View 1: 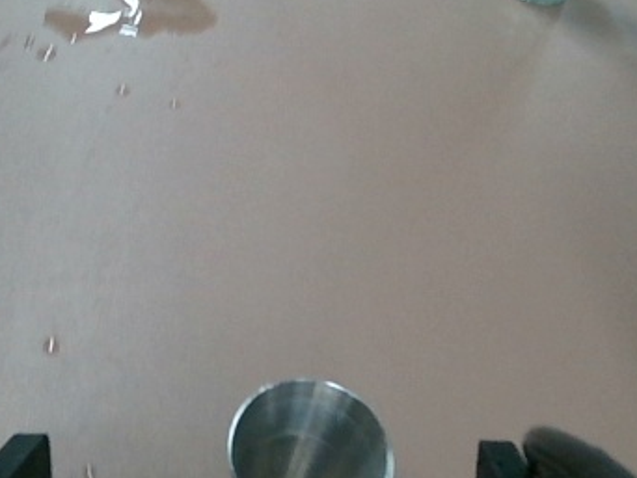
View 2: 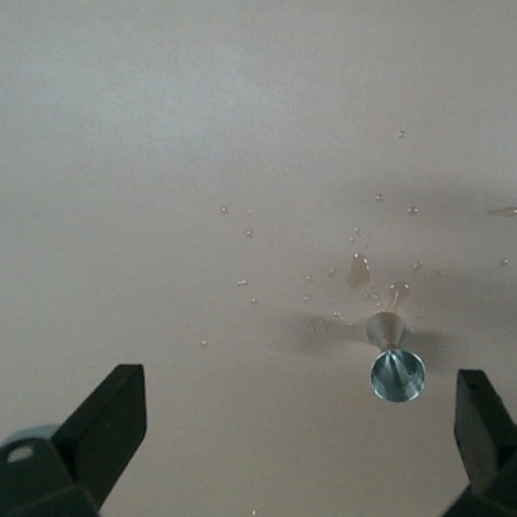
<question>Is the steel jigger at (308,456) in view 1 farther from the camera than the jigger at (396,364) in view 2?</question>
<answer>no</answer>
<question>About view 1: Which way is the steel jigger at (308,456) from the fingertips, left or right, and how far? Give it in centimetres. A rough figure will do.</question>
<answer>1 centimetre to the right</answer>
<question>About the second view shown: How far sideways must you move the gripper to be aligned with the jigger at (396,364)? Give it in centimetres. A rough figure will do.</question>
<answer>7 centimetres to the right</answer>
